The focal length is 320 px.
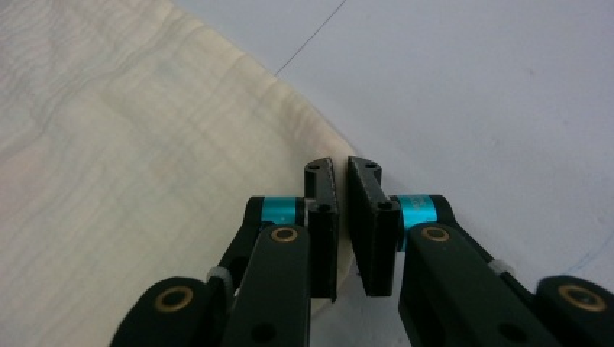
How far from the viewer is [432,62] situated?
129 millimetres

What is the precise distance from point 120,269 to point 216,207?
0.042m

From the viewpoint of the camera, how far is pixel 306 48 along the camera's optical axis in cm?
14.3

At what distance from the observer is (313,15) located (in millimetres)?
151

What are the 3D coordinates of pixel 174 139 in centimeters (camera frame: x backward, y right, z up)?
(-13.6, -5.7, 1.5)

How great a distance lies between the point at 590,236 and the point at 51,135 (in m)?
0.218

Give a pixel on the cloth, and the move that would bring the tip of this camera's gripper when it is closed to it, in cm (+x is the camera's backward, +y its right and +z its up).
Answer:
[145, 145], offset (-2.5, -7.9, 1.9)

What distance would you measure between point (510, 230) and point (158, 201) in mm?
127

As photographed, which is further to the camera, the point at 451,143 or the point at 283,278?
the point at 451,143

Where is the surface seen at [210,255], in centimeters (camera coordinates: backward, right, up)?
(-11.3, -3.5, -3.0)

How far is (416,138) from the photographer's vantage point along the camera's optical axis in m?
0.118

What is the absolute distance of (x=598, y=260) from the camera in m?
0.093

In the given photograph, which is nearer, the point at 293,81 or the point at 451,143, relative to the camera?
the point at 451,143

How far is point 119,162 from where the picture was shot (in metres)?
0.136

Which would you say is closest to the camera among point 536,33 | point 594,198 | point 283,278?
point 283,278

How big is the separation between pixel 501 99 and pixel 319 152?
2.83 inches

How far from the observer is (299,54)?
143mm

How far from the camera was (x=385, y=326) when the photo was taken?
0.096 m
